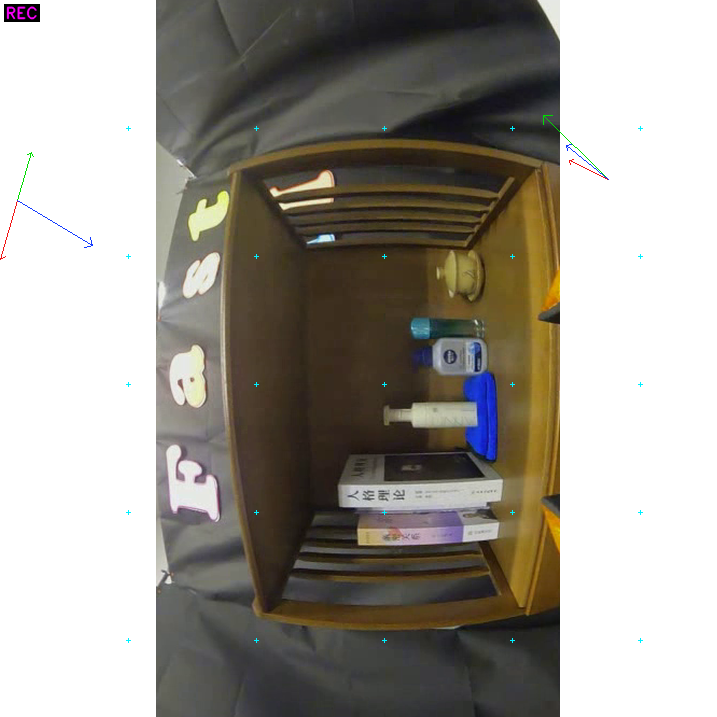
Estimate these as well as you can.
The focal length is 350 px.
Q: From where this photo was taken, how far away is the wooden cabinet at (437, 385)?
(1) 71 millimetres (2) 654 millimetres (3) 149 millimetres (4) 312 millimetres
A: (2)
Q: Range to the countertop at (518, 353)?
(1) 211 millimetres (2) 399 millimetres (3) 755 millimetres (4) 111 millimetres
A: (2)
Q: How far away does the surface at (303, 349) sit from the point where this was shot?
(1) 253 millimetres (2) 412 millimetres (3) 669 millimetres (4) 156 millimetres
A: (3)
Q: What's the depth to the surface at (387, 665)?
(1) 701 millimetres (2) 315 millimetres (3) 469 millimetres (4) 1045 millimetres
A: (1)
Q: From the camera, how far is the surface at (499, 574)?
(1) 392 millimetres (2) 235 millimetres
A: (1)
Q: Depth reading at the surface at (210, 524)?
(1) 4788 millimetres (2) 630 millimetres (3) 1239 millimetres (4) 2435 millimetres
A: (3)
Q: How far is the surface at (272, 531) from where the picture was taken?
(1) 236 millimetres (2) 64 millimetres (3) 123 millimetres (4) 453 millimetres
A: (4)
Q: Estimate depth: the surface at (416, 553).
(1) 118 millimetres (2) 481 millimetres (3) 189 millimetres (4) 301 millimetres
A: (2)
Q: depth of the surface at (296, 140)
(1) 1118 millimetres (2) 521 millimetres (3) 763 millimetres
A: (1)
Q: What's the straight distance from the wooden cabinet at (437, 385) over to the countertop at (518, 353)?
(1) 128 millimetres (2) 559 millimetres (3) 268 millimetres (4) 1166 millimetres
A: (3)
